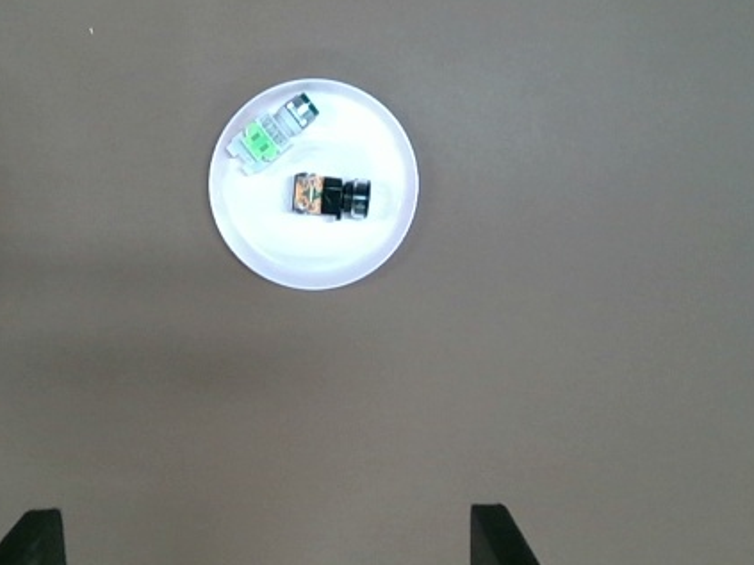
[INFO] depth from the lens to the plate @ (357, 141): 61.5 cm
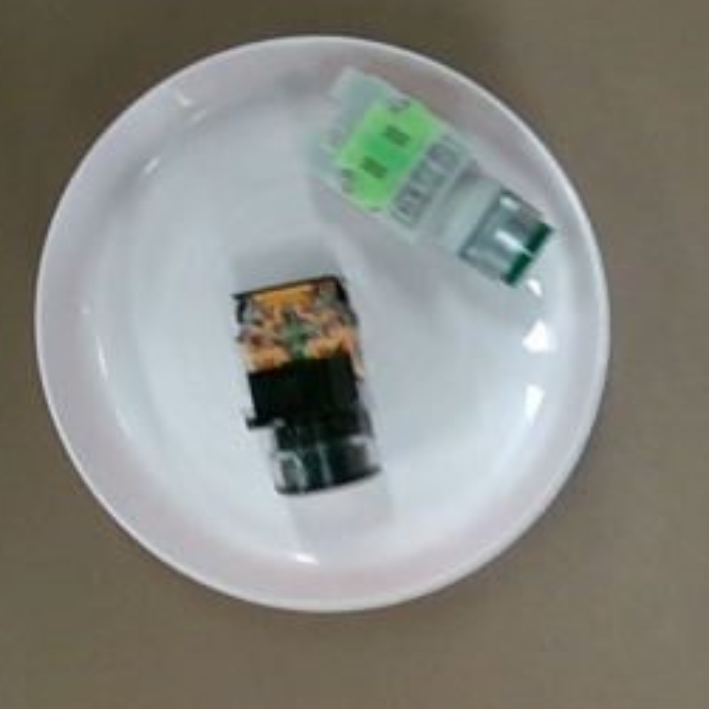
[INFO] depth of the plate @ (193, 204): 36.1 cm
